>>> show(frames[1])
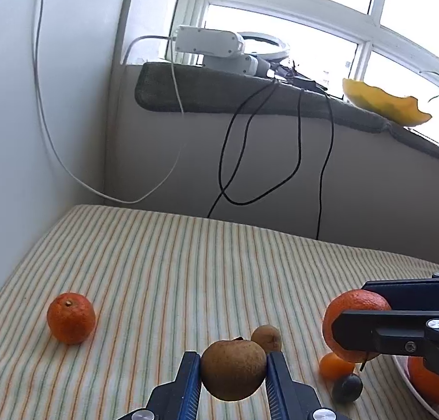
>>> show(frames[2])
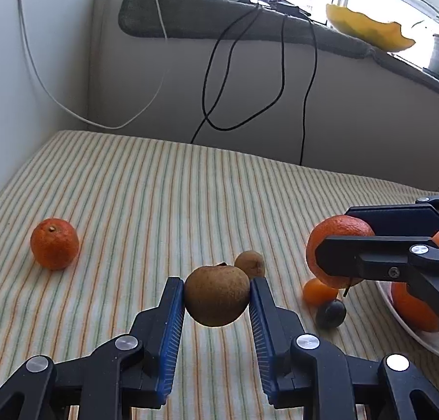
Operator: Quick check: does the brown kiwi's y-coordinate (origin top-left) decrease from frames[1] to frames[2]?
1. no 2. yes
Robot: 2.
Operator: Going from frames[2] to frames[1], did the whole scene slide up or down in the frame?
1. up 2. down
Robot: 2.
